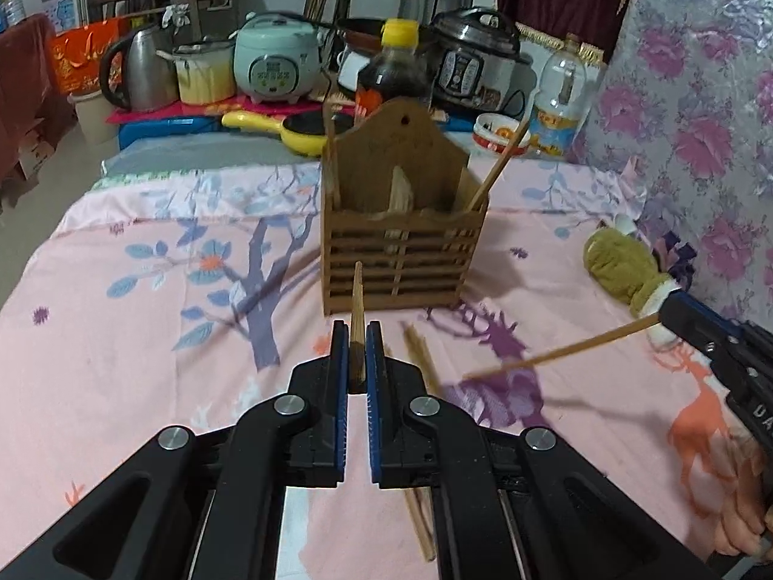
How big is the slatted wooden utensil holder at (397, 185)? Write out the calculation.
Physical size ≈ 20.1 cm
Opposite edges: (404, 99), (404, 307)
Size in the image = 307 - 99 = 208 px
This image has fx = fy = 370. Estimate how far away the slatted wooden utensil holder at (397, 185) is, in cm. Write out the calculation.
Depth = focal length * physical size / size in the image = 370 * 20.1 / 208 = 35.8 cm
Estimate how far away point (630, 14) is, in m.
0.481
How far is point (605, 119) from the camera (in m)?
0.635
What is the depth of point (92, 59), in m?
1.319
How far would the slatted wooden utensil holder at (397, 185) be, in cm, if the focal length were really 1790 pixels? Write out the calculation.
Depth = focal length * physical size / size in the image = 1790 * 20.1 / 208 = 173.0 cm
